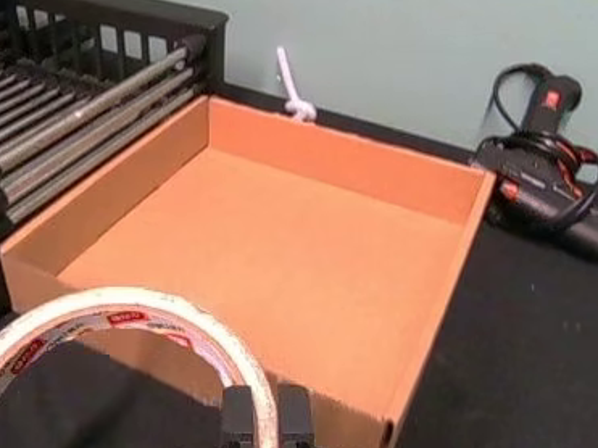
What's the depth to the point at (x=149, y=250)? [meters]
0.361m from the camera.
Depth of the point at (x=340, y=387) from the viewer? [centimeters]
Depth: 29.4cm.
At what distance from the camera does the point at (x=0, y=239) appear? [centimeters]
I'd say 29.8cm.
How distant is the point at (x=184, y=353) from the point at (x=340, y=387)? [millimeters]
Approximately 75mm.
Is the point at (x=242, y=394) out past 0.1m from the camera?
yes
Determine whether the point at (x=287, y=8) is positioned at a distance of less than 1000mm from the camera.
yes
